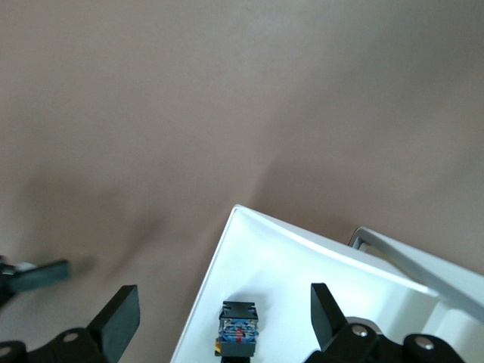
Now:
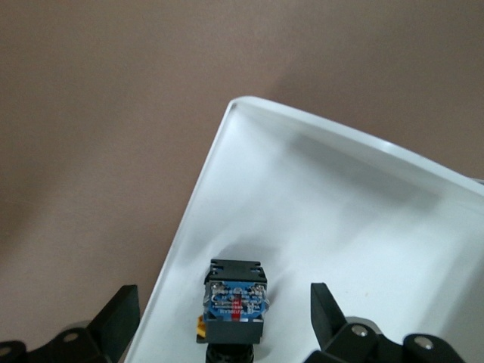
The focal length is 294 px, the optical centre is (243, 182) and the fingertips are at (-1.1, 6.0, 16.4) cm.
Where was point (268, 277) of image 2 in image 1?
[259, 314]
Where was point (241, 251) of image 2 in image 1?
[242, 296]
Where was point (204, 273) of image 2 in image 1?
[219, 310]
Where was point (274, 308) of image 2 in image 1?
[263, 333]
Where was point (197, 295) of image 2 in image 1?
[214, 324]
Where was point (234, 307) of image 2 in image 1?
[237, 334]
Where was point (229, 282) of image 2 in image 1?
[234, 319]
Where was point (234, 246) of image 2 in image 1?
[237, 292]
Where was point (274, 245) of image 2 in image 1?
[264, 292]
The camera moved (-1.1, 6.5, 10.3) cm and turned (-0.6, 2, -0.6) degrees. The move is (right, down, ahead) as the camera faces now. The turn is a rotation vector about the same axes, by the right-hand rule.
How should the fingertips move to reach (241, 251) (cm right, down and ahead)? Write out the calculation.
Match in image 1: (242, 296)
Lens distortion: small
Corrected for the turn = (242, 296) rotated by (0.6, -2, 0.6) degrees = (231, 292)
Shift in y = 292 - 251 = 41 px
Pixels from centre = 292 - 182 = 110 px
Depth = (focal length * move down - pixels from centre * move ahead) / shift = (294 * 6.5 - 110 * 10.3) / 41 = (1911 - 1133) / 41 = 778 / 41 = 19.0 cm
Right of the camera = (x - centre x) * depth / focal length = (241 - 243) * 19.0 / 294 = -0.1 cm
Down from the camera = (y - centre y) * depth / focal length = (251 - 182) * 19.0 / 294 = 4.5 cm
Offset = (right, down, depth) - fingertips = (-0.1, 4.5, 19.0) - (-1.1, 6.0, 16.4) = (1.0, -1.5, 2.6) cm
If I closed now, would that point be between the fingertips? no
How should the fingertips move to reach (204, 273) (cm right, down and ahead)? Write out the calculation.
Match in image 1: (219, 310)
Lens distortion: small
Corrected for the turn = (219, 310) rotated by (0.6, -2, 0.6) degrees = (207, 306)
Shift in y = 306 - 273 = 33 px
Pixels from centre = 306 - 182 = 124 px
Depth = (focal length * move down - pixels from centre * move ahead) / shift = (294 * 6.5 - 124 * 10.3) / 33 = (1911 - 1277.2) / 33 = 633.8 / 33 = 19.2 cm
Right of the camera = (x - centre x) * depth / focal length = (204 - 243) * 19.2 / 294 = -2.5 cm
Down from the camera = (y - centre y) * depth / focal length = (273 - 182) * 19.2 / 294 = 5.9 cm
Offset = (right, down, depth) - fingertips = (-2.5, 5.9, 19.2) - (-1.1, 6.0, 16.4) = (-1.4, -0.1, 2.8) cm
If I closed now, would that point be between the fingertips? no
